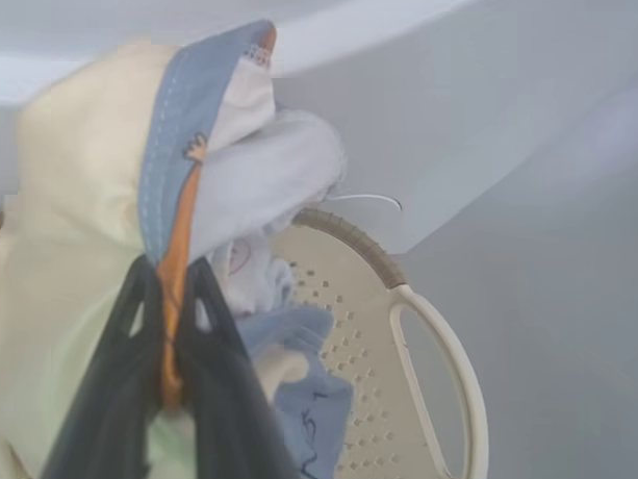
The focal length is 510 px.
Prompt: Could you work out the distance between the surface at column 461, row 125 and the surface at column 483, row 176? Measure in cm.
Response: 8.0 cm.

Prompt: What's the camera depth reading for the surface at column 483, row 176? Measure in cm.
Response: 36.9 cm.

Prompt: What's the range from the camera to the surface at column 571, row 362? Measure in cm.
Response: 51.8 cm.

